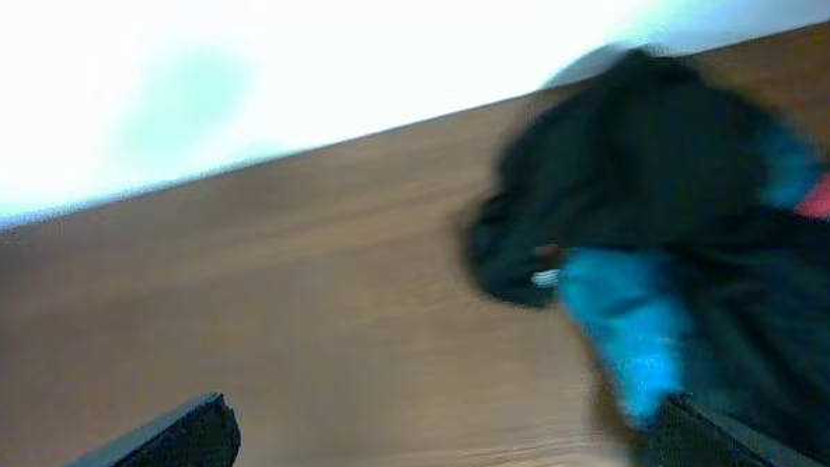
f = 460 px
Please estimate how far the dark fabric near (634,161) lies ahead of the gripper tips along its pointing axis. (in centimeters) 33.5
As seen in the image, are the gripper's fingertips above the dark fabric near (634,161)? no
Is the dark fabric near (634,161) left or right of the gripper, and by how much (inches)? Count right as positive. 6.7
